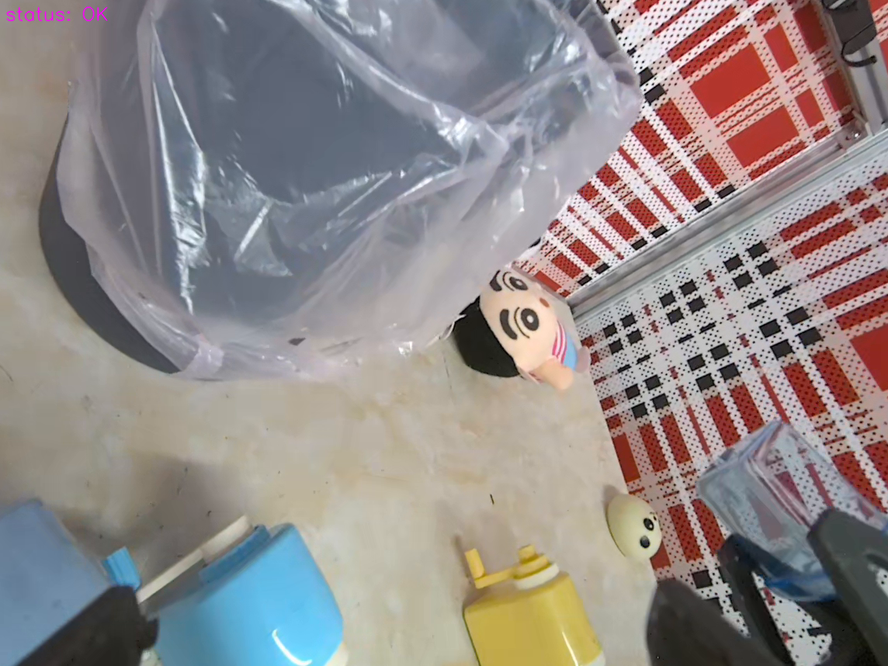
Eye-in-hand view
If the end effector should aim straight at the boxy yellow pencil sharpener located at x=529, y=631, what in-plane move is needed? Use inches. 3.8 inches to the right / 10.6 inches down.
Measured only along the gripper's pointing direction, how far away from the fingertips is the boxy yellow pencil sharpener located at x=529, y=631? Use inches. 6.9 inches.
